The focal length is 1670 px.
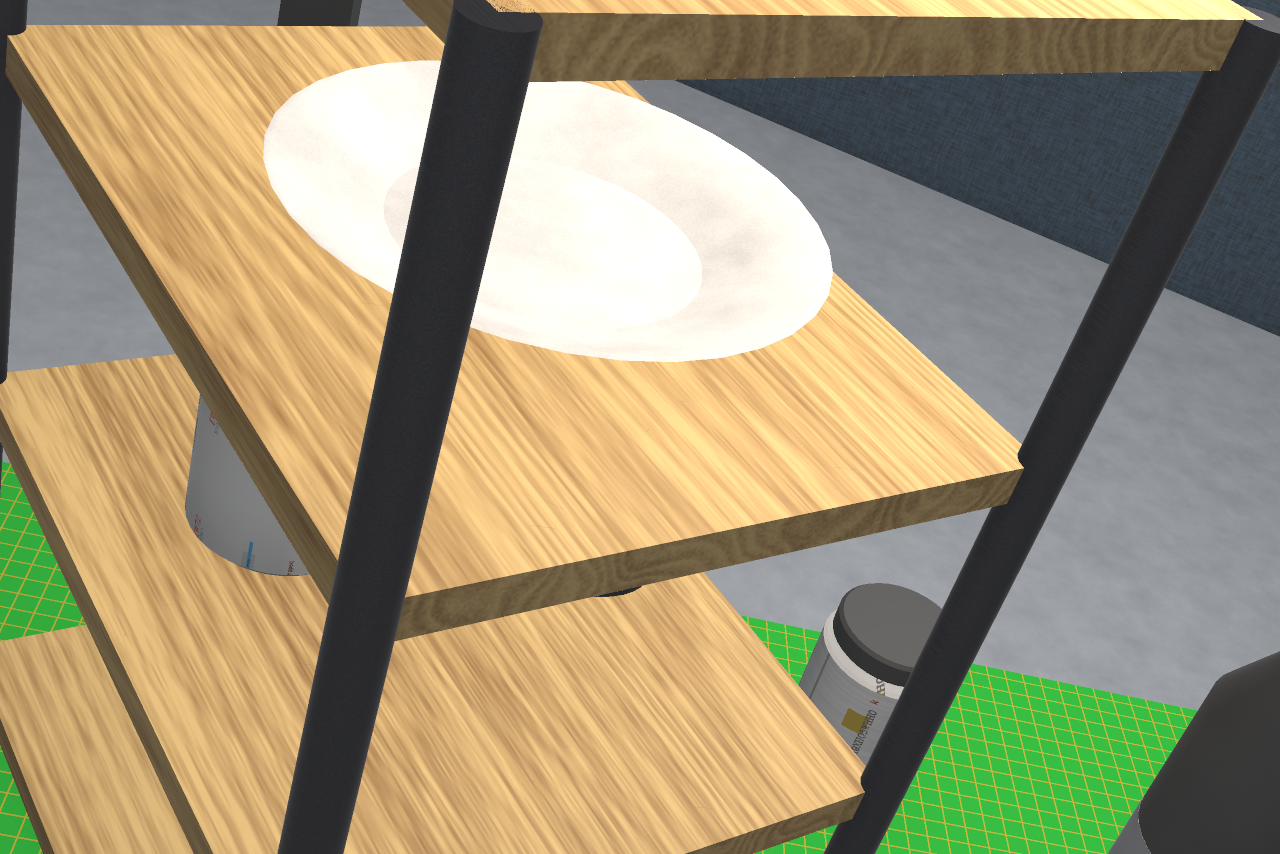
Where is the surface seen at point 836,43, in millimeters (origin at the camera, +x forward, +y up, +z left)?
(427, 98, -50)

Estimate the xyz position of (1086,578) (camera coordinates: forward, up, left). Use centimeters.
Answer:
(238.5, -21.6, -63.7)

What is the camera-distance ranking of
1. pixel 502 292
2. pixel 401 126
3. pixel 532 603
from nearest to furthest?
1. pixel 532 603
2. pixel 502 292
3. pixel 401 126

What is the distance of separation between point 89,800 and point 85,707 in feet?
0.205

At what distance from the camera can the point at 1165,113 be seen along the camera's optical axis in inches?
122.38

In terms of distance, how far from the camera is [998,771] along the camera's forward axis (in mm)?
1037

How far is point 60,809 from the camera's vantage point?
814 mm

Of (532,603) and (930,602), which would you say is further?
(930,602)

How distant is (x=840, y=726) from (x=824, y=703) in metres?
0.015

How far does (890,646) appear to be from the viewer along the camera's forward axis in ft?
2.994

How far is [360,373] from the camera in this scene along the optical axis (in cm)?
55.3

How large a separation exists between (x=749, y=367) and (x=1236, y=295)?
9.270 feet

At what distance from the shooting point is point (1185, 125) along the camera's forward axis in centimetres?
53.8

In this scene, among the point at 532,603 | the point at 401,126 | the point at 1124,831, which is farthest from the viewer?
the point at 1124,831

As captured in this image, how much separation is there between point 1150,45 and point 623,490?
0.211 m

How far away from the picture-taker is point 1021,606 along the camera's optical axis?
2.290m

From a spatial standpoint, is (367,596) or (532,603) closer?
(367,596)

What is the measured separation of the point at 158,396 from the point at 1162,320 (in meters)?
2.635

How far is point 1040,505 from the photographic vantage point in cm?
61.8

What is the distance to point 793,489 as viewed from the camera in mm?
564

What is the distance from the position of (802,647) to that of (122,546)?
0.502m

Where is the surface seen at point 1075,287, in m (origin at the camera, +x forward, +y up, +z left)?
(3.155, 0.263, -0.822)

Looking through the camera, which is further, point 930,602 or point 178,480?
point 930,602
